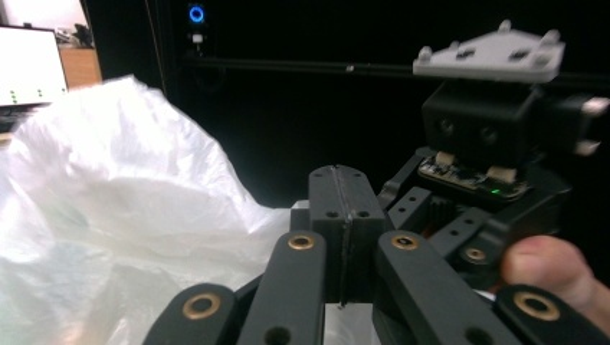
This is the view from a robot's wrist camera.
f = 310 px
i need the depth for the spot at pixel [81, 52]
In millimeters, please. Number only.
3426
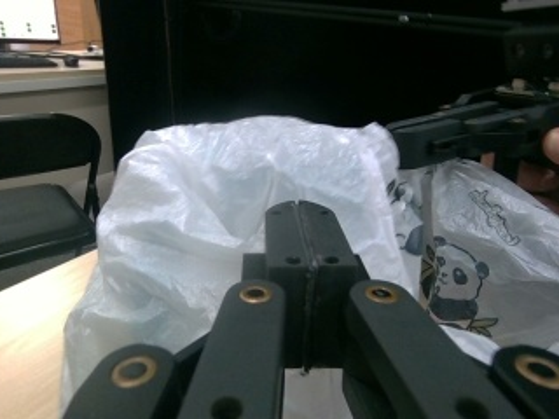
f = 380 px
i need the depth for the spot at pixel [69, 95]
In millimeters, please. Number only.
1568
